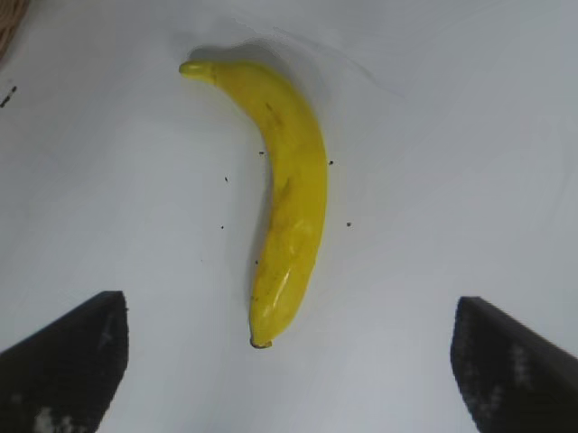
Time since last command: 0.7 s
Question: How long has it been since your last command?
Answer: 0.7 seconds

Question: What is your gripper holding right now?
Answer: nothing

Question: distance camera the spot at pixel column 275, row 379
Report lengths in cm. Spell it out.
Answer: Thirty-two centimetres.

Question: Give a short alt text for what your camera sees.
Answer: A yellow banana lies on a white surface with a few dark specks, between two dark gripper fingers.

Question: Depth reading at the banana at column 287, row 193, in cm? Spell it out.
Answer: Twenty-eight centimetres.

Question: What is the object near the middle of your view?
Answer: a banana

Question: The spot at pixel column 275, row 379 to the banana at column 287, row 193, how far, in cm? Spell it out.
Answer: Thirteen centimetres.

